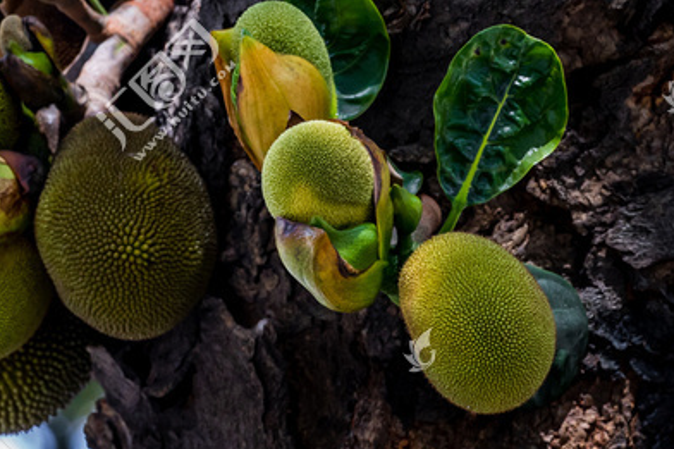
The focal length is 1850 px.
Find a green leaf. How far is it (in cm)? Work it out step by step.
Pixel: (496, 116)
Edges: (447, 231), (528, 35)
Size in the image = √((528 − 447)² + (231 − 35)²) = 212 px
Physical size ≈ 10.0 cm
Depth = focal length × physical size ÷ size in the image = 1850 × 10.0 ÷ 212 = 87.3 cm
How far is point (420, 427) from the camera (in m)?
0.887
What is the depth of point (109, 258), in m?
0.943
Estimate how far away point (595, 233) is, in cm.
90.1
